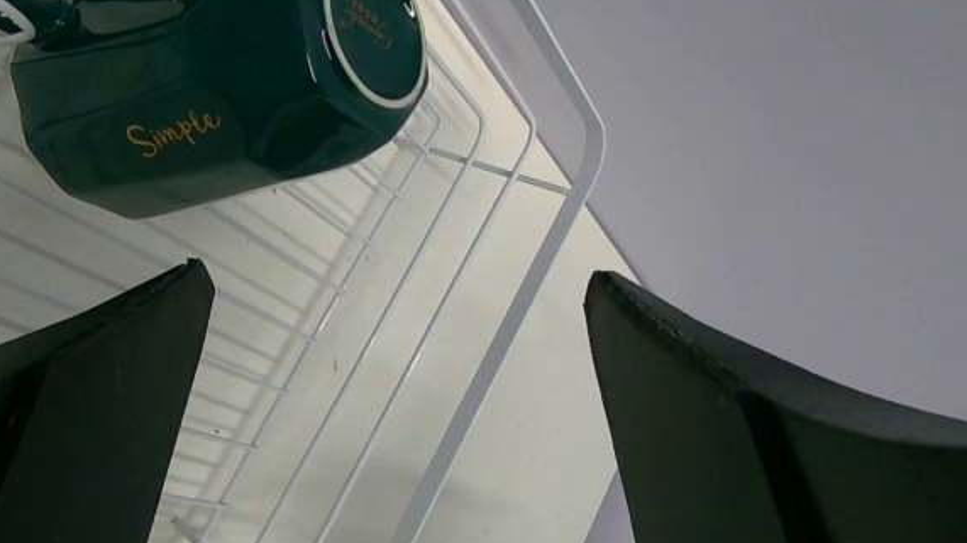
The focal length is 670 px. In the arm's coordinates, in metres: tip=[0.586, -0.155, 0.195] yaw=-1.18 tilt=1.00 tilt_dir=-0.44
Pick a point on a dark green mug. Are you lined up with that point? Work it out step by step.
Dark green mug: at (243, 58)
Where the gripper would land, going straight down: (193, 205)
Error right in the picture ~ -0.007 m (measured in the arm's xy plane; from this camera angle, the point appears right of the landing spot)
Error up in the picture ~ 0.047 m
Picture right, in the arm's axes = (cos(yaw), sin(yaw)) = (cos(-1.18), sin(-1.18)) = (0.381, -0.925)
Picture up, in the arm's axes = (-sin(yaw), cos(yaw)) = (0.925, 0.381)
Move = error right * picture right + error up * picture up = -0.007 * (0.381, -0.925) + 0.047 * (0.925, 0.381) = (0.041, 0.024) m
Goal = tip + move = (0.586, -0.155) + (0.041, 0.024) = (0.627, -0.131) m
Length of the move = sqrt(0.041**2 + 0.024**2) = 0.048 m
Lined up (within 0.02 m)? 0.048 >= 0.02, so no
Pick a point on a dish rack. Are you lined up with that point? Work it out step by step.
Dish rack: at (378, 281)
Where the gripper would land, going straight down: (193, 205)
Error right in the picture ~ 0.157 m
Error up in the picture ~ -0.097 m
Picture right, in the arm's axes = (cos(yaw), sin(yaw)) = (cos(-1.18), sin(-1.18)) = (0.381, -0.925)
Picture up, in the arm's axes = (-sin(yaw), cos(yaw)) = (0.925, 0.381)
Move = error right * picture right + error up * picture up = 0.157 * (0.381, -0.925) + (-0.097) * (0.925, 0.381) = (-0.030, -0.182) m
Goal = tip + move = (0.586, -0.155) + (-0.030, -0.182) = (0.556, -0.337) m
Length of the move = sqrt((-0.030)**2 + (-0.182)**2) = 0.184 m
Lined up (within 0.02 m)? 0.184 >= 0.02, so no
